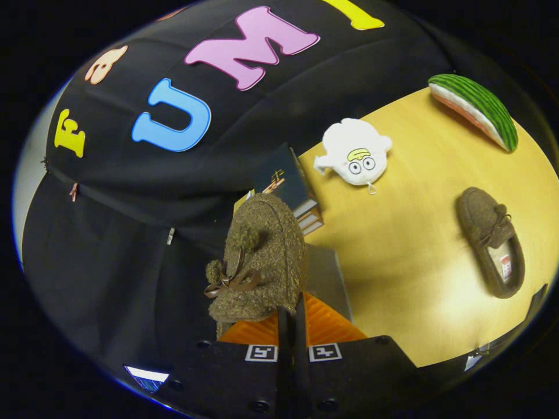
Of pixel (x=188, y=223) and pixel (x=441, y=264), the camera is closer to pixel (x=441, y=264).
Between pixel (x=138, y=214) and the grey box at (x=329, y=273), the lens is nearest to the grey box at (x=329, y=273).
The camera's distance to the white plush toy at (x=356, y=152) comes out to 38.1 centimetres.
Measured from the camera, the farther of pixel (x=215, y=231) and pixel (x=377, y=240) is pixel (x=215, y=231).
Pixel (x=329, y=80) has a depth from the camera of 49.2 centimetres.
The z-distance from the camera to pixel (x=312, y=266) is 31.6 centimetres.
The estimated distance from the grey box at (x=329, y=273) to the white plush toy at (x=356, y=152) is 30.1 centimetres.
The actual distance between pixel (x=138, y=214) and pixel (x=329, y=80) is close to 120.6 centimetres.
